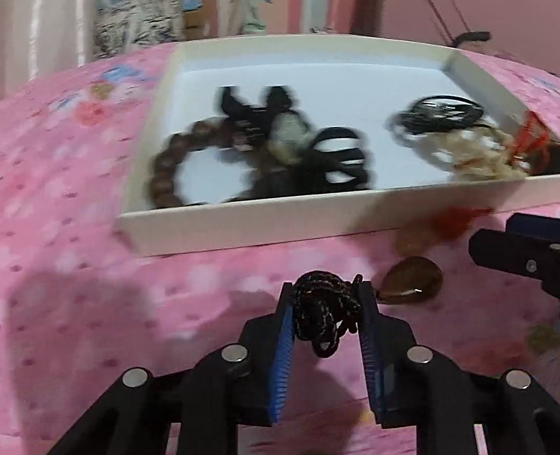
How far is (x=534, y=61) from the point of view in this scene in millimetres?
955

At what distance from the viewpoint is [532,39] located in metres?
0.892

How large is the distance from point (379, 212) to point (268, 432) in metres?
0.116

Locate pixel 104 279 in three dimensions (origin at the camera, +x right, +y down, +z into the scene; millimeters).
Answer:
(-93, 28, 154)

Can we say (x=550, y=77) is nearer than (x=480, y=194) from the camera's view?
No

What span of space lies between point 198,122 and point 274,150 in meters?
0.071

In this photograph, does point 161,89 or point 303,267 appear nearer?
point 303,267

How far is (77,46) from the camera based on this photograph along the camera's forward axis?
433mm

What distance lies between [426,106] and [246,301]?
197mm

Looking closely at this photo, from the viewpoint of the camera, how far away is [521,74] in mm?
354

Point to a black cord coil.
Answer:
(438, 113)

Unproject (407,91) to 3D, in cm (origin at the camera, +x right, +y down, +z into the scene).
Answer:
(12.3, -13.5, 28.6)

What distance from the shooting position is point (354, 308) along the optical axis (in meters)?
0.107

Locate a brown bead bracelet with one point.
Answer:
(178, 171)

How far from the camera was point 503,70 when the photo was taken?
0.351m

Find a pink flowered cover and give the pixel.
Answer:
[34,246]

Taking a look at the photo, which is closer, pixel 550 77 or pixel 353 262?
pixel 353 262

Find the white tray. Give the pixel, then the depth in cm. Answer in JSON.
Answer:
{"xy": [272, 226], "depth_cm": 15.9}

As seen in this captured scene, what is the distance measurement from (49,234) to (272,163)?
0.488 feet

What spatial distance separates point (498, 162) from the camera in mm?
183

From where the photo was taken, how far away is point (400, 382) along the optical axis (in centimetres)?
6.8

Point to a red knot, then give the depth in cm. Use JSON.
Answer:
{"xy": [460, 217], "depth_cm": 16.6}
